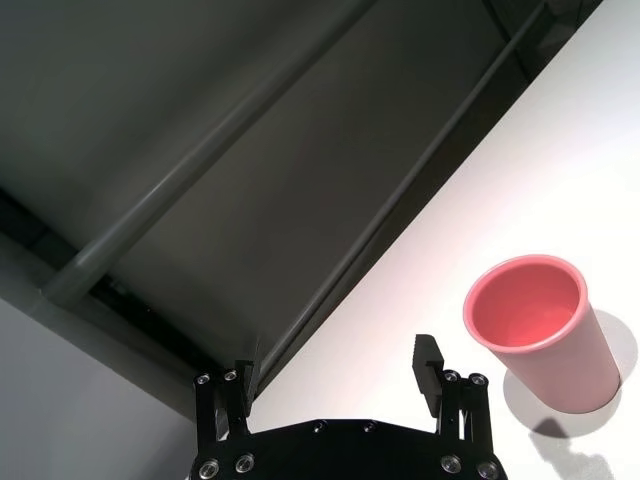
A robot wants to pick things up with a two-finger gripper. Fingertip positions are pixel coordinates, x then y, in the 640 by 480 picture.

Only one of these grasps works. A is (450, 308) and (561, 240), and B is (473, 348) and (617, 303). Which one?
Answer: B

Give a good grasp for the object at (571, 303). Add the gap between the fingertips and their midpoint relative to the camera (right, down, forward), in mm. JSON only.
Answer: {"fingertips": [[471, 360], [615, 291]], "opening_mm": 88, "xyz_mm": [132, 53, 230]}

